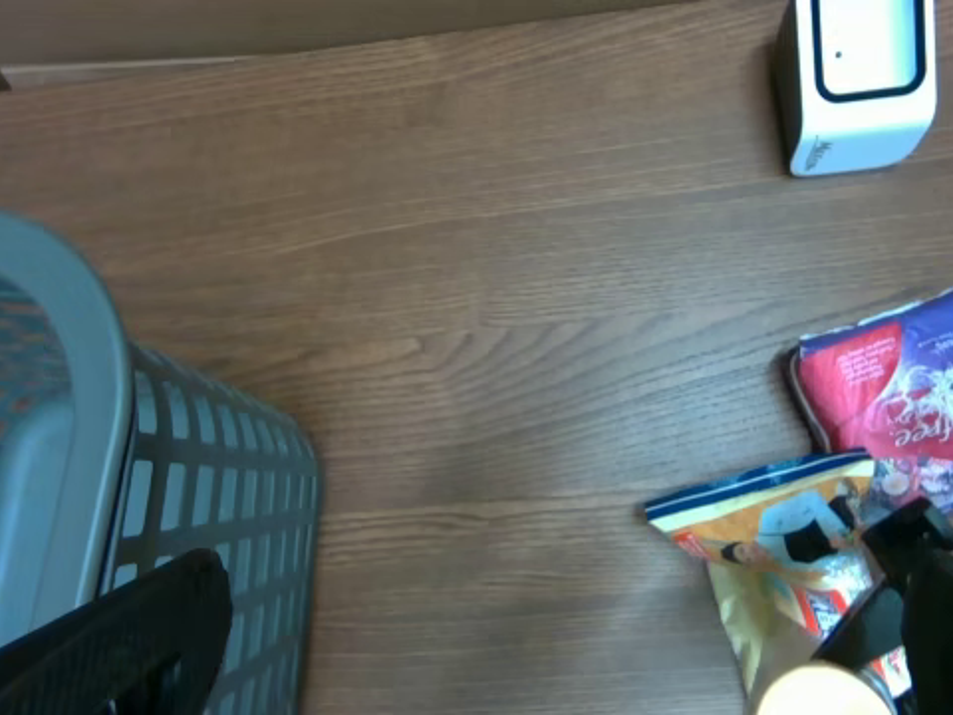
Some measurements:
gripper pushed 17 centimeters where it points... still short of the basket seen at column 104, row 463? No
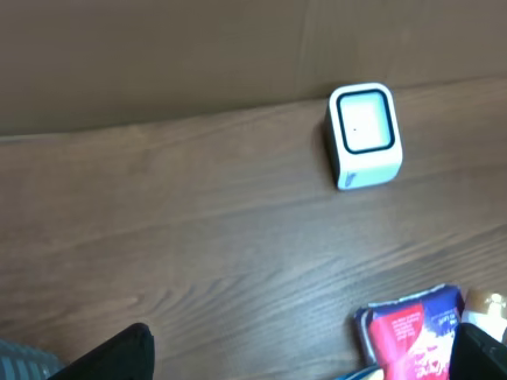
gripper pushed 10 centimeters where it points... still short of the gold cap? Yes
